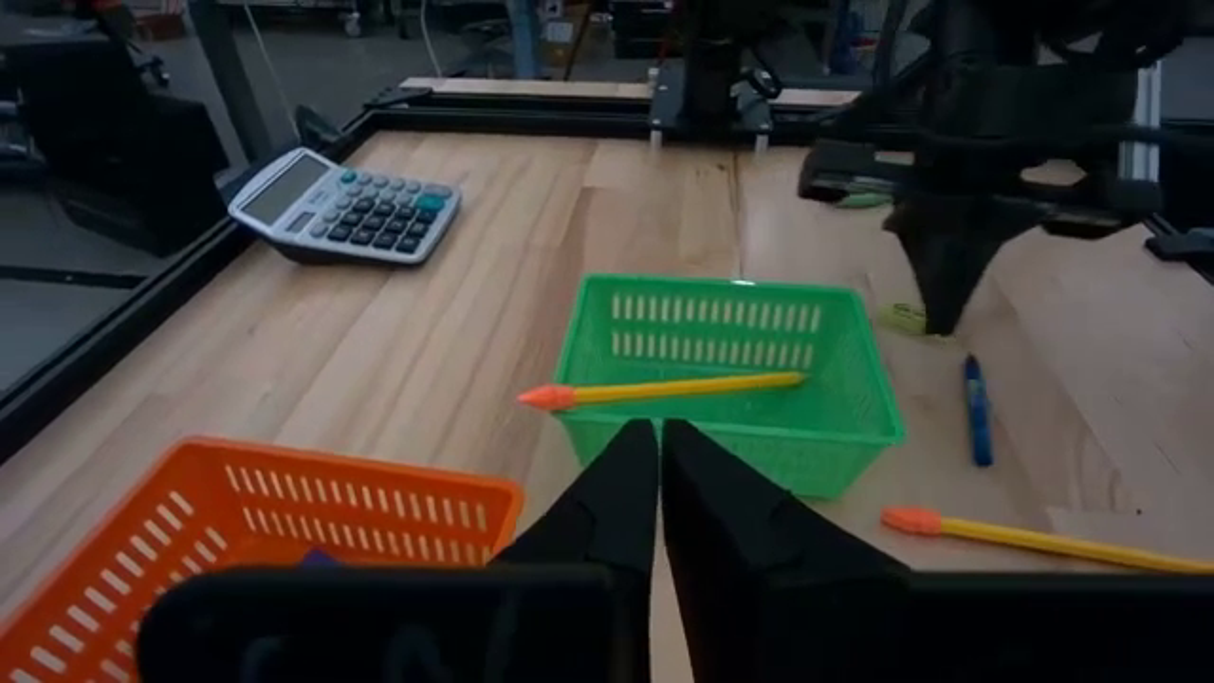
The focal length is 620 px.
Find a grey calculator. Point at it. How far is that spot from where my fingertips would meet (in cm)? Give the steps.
Where the fingertips would meet: pixel (667, 454), depth ≈ 11.0 cm
Grey calculator: pixel (338, 215), depth ≈ 47.7 cm
Ahead = object depth − fingertip depth = 47.7 − 11.0 = 36.7 cm
Right of the fingertips ≈ -22.2 cm
Down from the fingertips ≈ -12.2 cm
Total distance = √(ahead² + right² + down²) = √(36.7² + (-22.2)² + (-12.2)²) = 44.6 cm
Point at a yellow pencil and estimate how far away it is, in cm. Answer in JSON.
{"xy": [554, 397], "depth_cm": 26.6}
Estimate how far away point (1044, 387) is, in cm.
35.6
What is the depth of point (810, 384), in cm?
35.3
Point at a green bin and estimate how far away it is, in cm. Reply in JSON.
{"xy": [659, 329], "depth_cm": 36.1}
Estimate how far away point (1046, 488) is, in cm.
30.2
